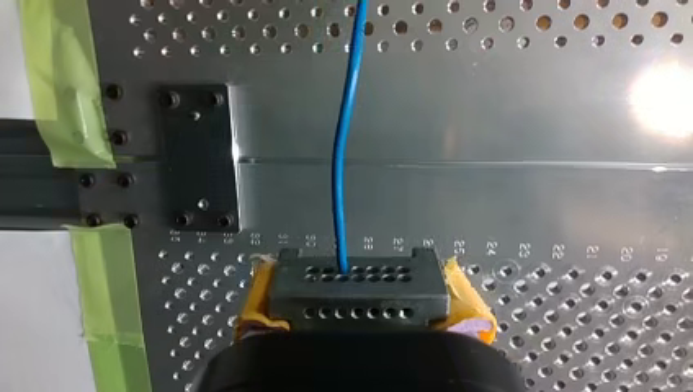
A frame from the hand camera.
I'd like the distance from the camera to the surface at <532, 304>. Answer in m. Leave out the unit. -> 0.323
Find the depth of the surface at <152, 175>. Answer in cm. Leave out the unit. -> 34.4
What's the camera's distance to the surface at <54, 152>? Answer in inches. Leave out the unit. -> 13.9
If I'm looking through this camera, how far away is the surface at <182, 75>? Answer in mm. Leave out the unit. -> 321
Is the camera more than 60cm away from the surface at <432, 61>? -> No
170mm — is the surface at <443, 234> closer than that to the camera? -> No
